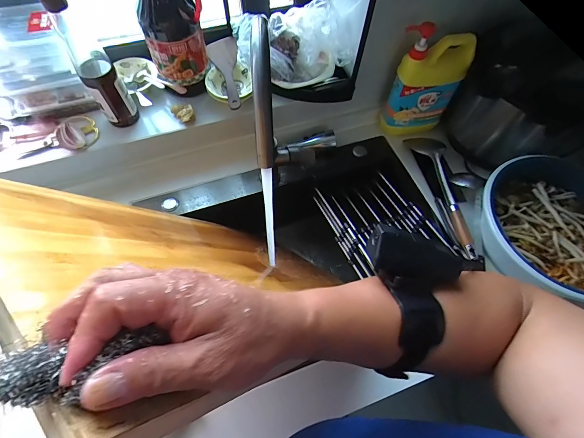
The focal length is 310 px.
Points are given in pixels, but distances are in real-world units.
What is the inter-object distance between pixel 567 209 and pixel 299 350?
72.0 cm

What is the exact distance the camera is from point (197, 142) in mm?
773

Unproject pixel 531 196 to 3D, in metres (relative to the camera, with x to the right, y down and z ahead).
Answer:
(0.500, -0.048, 0.657)

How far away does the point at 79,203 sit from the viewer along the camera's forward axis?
1.454 feet

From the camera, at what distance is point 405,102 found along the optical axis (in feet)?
2.292

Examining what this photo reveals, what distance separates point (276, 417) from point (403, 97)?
26.83 inches

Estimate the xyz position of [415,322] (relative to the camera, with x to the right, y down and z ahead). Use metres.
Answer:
(0.093, 0.078, 0.236)

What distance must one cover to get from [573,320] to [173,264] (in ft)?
1.267

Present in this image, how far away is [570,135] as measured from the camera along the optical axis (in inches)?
19.17

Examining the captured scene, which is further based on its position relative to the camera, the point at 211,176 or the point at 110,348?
the point at 211,176

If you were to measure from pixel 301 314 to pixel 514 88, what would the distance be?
1.972 feet

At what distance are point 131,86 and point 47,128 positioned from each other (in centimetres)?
19.2

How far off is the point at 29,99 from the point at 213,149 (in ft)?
1.199

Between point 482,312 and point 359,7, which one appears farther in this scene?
point 359,7

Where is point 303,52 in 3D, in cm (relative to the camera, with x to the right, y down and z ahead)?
(2.6, -36.3, 68.4)

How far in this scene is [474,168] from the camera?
73.9cm

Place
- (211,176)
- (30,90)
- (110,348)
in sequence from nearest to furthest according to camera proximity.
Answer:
(110,348) → (30,90) → (211,176)

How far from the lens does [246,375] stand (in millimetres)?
184

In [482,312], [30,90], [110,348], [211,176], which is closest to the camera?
[110,348]

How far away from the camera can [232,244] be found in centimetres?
61.6

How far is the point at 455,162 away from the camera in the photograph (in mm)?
754

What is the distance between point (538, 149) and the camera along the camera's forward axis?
2.116ft
